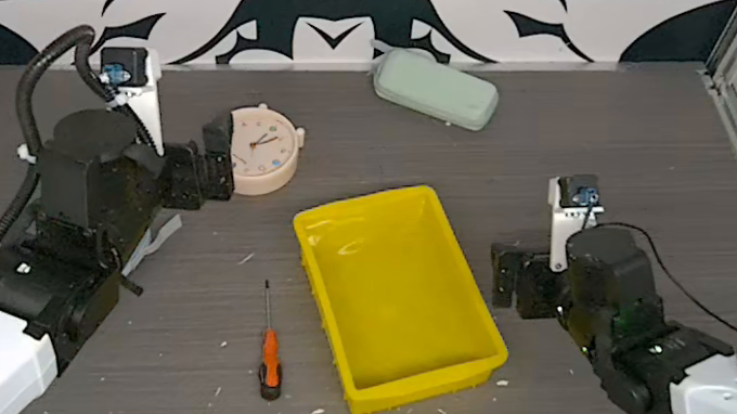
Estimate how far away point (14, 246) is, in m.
0.585
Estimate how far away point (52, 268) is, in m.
0.556
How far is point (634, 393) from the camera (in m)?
0.637
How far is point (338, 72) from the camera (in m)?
1.268
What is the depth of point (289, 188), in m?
1.098
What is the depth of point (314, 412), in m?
0.904
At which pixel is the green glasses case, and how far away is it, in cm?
(412, 80), 119.3 cm
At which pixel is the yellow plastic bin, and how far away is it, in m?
(406, 317), 0.987 m
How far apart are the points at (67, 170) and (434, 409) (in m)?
0.538
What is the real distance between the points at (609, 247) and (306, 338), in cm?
39.9
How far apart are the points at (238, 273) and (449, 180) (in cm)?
32.5
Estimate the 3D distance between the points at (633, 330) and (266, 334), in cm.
42.4
